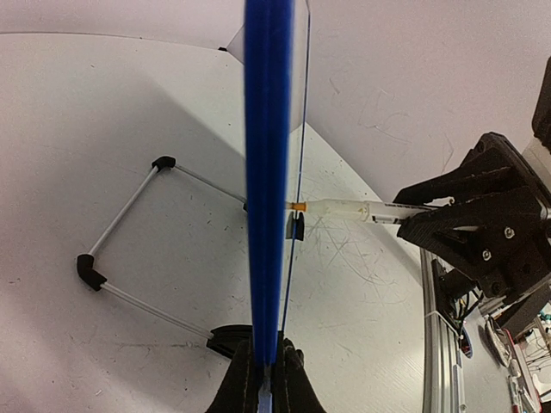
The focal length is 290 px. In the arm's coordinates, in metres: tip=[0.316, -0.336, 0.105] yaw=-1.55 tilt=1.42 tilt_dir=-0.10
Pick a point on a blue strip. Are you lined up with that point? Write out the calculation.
Blue strip: at (269, 17)
Going straight down, the gripper lands at: (167, 397)
Offset right in the picture: about -0.057 m (as if seen from straight overhead; perspective puts the point's pixel right of the landing spot)
Offset up in the picture: about -0.007 m (as if seen from straight overhead; perspective puts the point's pixel above the landing spot)
Picture right, in the arm's axes = (cos(yaw), sin(yaw)) = (cos(-1.55), sin(-1.55)) = (0.021, -1.000)
Picture up, in the arm's axes = (-sin(yaw), cos(yaw)) = (1.000, 0.021)
Move = offset right * picture right + offset up * picture up = -0.057 * (0.021, -1.000) + (-0.007) * (1.000, 0.021) = (-0.008, 0.057) m
Goal = tip + move = (0.316, -0.336) + (-0.008, 0.057) = (0.308, -0.279) m
Length of the move = sqrt((-0.008)^2 + 0.057^2) = 0.058 m
Lined up (within 0.02 m)? 0.058 >= 0.02, so no
